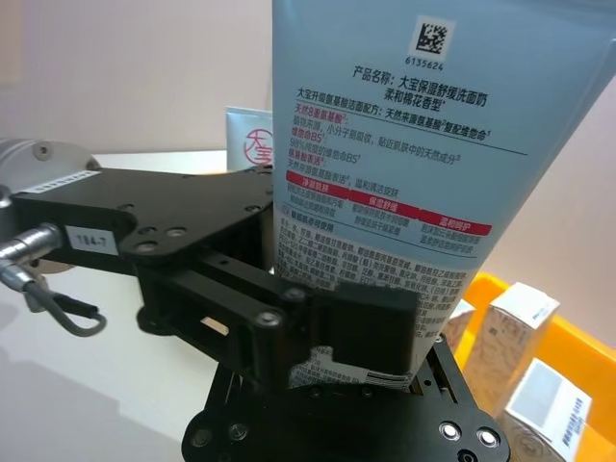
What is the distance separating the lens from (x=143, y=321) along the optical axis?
0.104m

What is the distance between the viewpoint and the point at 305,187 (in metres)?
0.092

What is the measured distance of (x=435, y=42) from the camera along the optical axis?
69 millimetres

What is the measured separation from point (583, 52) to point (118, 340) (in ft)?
1.185

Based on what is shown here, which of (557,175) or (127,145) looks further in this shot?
(127,145)

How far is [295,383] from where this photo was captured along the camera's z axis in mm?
126

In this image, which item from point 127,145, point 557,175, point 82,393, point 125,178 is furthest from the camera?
point 127,145

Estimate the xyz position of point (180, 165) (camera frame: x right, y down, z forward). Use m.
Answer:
(-0.238, -0.122, 0.696)

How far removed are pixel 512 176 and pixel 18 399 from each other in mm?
341

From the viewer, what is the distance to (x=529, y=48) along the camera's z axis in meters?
0.065

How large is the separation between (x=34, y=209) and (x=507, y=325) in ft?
0.987

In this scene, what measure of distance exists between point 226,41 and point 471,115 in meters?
0.725

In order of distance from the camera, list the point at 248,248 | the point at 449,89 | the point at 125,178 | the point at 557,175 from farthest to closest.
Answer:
the point at 557,175 → the point at 125,178 → the point at 248,248 → the point at 449,89

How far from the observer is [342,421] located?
111mm

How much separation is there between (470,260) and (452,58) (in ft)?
0.147

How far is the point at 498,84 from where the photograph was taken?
0.226 feet

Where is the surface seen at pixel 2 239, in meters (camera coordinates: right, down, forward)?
(-0.111, 0.003, 0.135)

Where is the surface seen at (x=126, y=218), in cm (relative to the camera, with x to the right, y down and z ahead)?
(-5.9, -0.4, 12.2)

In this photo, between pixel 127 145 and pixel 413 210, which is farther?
pixel 127 145

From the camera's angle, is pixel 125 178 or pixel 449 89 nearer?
pixel 449 89

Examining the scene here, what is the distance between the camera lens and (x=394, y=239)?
89mm

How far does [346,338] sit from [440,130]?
0.174ft

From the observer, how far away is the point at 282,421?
0.111m
